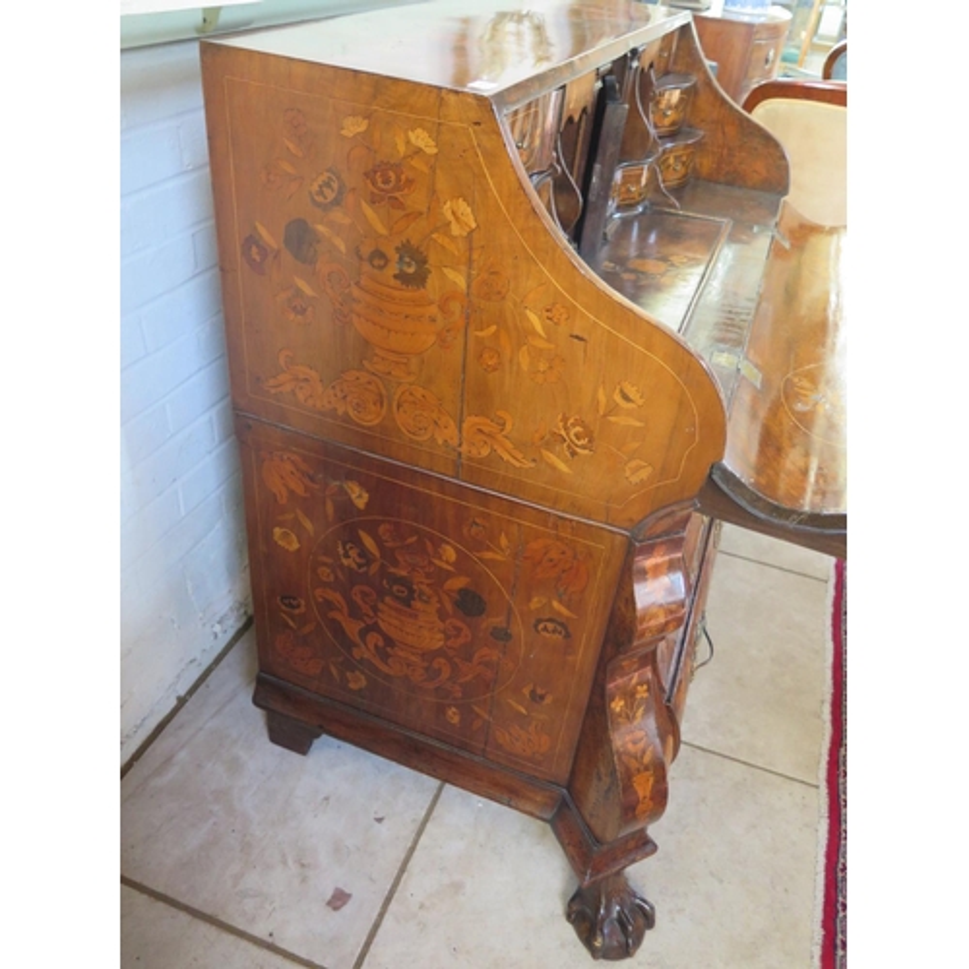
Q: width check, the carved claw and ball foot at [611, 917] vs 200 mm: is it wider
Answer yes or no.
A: no
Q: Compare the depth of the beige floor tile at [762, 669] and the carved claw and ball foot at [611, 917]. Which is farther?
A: That would be the beige floor tile.
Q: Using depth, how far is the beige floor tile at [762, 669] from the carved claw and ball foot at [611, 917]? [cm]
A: approx 65.9 cm
